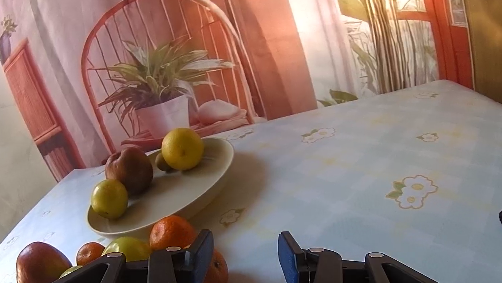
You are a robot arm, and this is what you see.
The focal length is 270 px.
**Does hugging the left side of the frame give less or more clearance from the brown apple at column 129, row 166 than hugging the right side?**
less

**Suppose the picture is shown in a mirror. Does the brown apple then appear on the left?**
no

